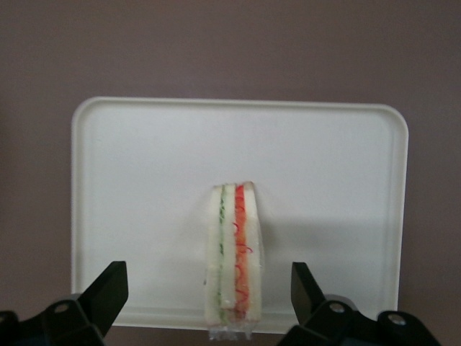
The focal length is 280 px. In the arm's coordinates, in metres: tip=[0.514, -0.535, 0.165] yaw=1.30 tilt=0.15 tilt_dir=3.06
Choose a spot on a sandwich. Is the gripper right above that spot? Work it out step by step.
Sandwich: at (234, 255)
Where the gripper would land: (223, 226)
Offset right in the picture ≈ 0.011 m
Offset up in the picture ≈ -0.022 m
Picture right, in the arm's axes = (cos(yaw), sin(yaw)) = (cos(1.30), sin(1.30)) = (0.267, 0.964)
Picture up, in the arm's axes = (-sin(yaw), cos(yaw)) = (-0.964, 0.267)
Move = offset right * picture right + offset up * picture up = 0.011 * (0.267, 0.964) + (-0.022) * (-0.964, 0.267) = (0.024, 0.005) m
Goal = tip + move = (0.514, -0.535) + (0.024, 0.005) = (0.538, -0.530) m
Distance to move = sqrt(0.024^2 + 0.005^2) = 0.025 m
Lined up (within 0.02 m)? 0.025 >= 0.02, so no
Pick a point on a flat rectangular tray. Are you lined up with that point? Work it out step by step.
Flat rectangular tray: at (145, 181)
Where the gripper would land: (223, 226)
Offset right in the picture ≈ -0.092 m
Offset up in the picture ≈ 0.045 m
Picture right, in the arm's axes = (cos(yaw), sin(yaw)) = (cos(1.30), sin(1.30)) = (0.267, 0.964)
Picture up, in the arm's axes = (-sin(yaw), cos(yaw)) = (-0.964, 0.267)
Move = offset right * picture right + offset up * picture up = -0.092 * (0.267, 0.964) + 0.045 * (-0.964, 0.267) = (-0.068, -0.077) m
Goal = tip + move = (0.514, -0.535) + (-0.068, -0.077) = (0.446, -0.612) m
Distance to move = sqrt((-0.068)^2 + (-0.077)^2) = 0.103 m
Lined up (within 0.02 m)? 0.103 >= 0.02, so no
